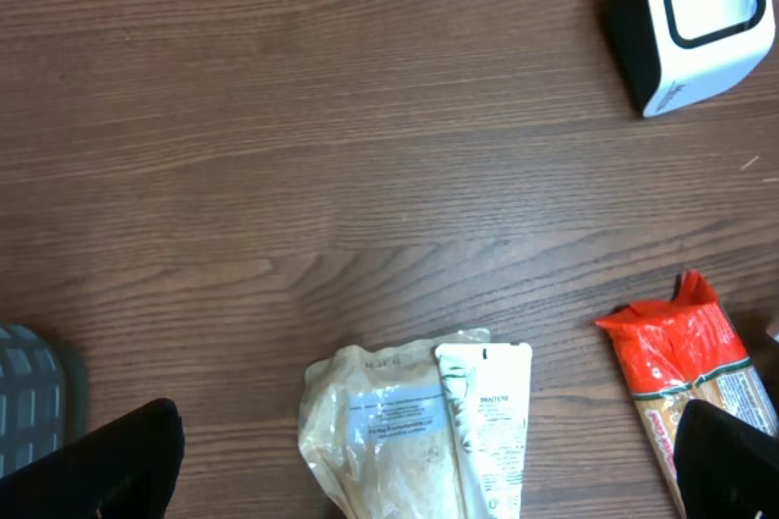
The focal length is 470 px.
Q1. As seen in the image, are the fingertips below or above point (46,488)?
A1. above

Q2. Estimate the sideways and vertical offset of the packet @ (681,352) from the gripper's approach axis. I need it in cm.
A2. 18.5 to the right; 13.2 down

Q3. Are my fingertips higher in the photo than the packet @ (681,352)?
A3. no

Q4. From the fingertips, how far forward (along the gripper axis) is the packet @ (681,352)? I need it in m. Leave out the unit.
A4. 0.199

